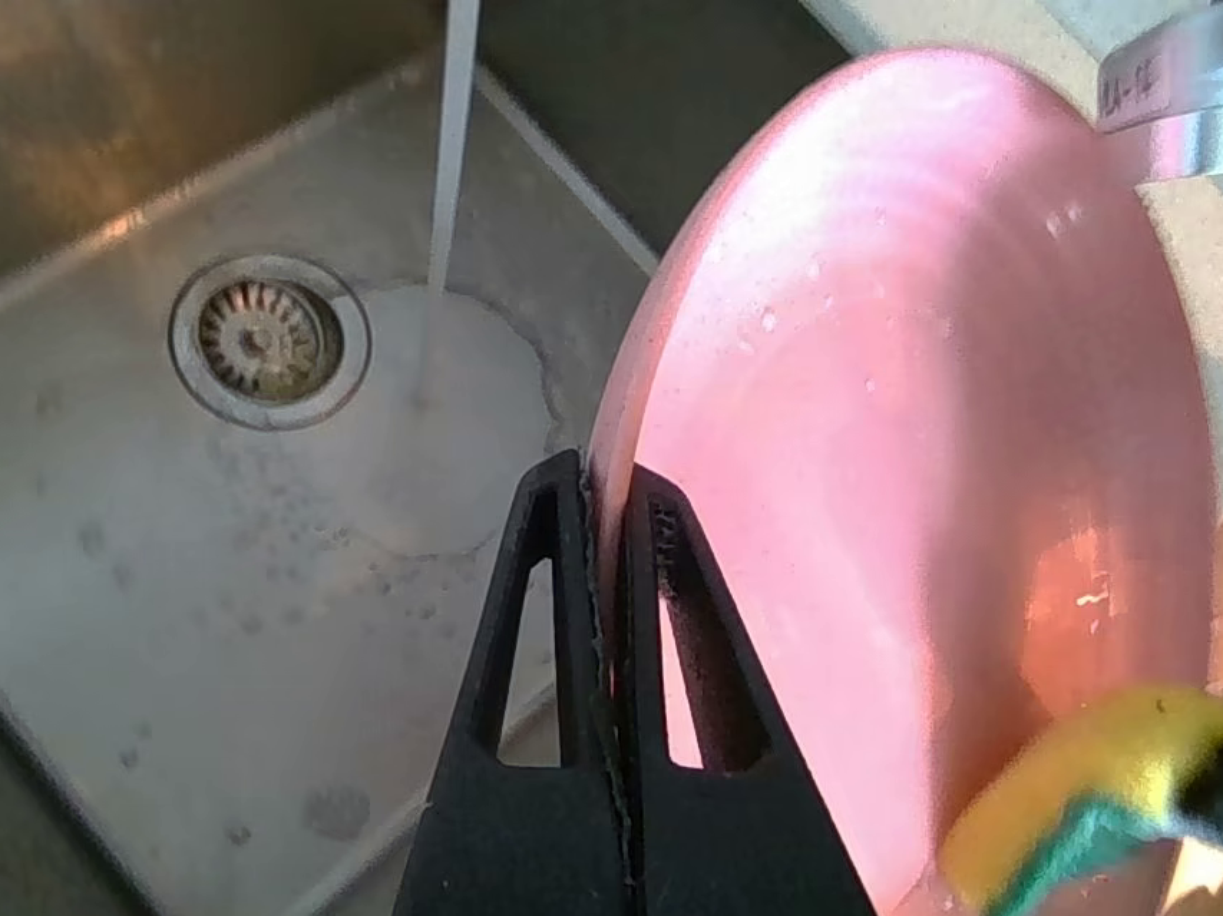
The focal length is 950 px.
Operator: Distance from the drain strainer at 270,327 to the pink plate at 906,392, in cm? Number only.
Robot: 43.9
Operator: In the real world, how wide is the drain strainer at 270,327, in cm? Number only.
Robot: 11.5
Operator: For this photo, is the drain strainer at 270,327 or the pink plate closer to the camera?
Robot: pink plate
